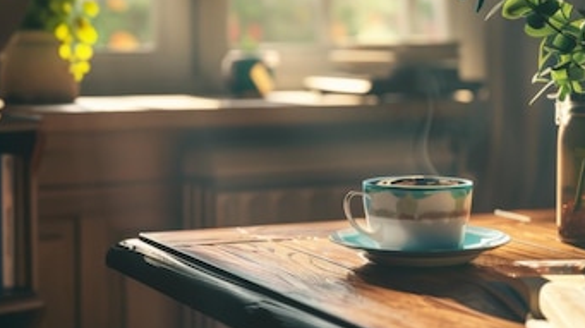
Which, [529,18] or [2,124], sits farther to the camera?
[2,124]

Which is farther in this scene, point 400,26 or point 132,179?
point 400,26

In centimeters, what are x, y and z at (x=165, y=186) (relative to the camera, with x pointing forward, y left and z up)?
(284, 28, -5)

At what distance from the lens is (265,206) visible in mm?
2855

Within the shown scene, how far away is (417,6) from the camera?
3.33 m

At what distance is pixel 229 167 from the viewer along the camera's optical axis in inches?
110

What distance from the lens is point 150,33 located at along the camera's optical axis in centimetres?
302

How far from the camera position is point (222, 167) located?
279cm

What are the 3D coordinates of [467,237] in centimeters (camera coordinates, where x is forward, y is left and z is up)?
(139, -19, -8)

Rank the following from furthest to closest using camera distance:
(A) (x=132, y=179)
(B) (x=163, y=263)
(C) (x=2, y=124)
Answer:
1. (A) (x=132, y=179)
2. (C) (x=2, y=124)
3. (B) (x=163, y=263)

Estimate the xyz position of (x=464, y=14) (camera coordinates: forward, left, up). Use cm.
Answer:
(318, -44, 38)

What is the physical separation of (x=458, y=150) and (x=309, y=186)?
407 mm

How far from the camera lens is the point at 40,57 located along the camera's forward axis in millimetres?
2666

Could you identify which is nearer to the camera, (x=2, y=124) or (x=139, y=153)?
(x=2, y=124)

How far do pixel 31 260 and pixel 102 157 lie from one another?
0.37 m

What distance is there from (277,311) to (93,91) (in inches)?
74.7

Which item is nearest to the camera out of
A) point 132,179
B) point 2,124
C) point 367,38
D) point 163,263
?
point 163,263

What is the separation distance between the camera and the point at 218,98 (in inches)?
116

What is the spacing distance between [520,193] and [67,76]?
47.6 inches

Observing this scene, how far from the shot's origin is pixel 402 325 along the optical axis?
1041 mm

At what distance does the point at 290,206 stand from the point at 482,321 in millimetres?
1839

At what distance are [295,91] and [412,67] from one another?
0.36 metres

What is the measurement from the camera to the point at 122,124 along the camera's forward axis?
262 cm
